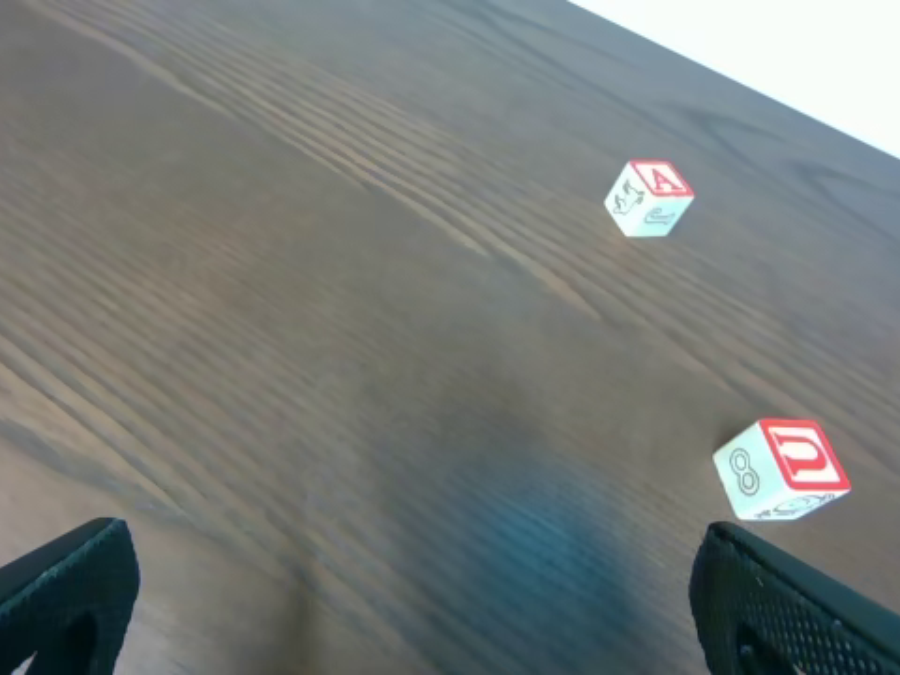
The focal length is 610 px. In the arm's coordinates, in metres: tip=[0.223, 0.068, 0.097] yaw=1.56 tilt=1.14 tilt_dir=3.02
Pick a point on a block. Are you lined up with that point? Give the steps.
Block: at (777, 465)
Spot straight below the gripper: below the picture
Offset right in the picture ≈ 0.164 m
Offset up in the picture ≈ 0.073 m
Picture right, in the arm's axes = (cos(yaw), sin(yaw)) = (cos(1.56), sin(1.56)) = (0.011, 1.000)
Picture up, in the arm's axes = (-sin(yaw), cos(yaw)) = (-1.000, 0.011)
Move = offset right × picture right + offset up × picture up = 0.164 × (0.011, 1.000) + 0.073 × (-1.000, 0.011) = (-0.071, 0.165) m
Goal = tip + move = (0.223, 0.068) + (-0.071, 0.165) = (0.152, 0.233) m
Length of the move = √((-0.071)² + 0.165²) = 0.180 m
Lined up (within 0.02 m)? 0.180 ≥ 0.02, so no
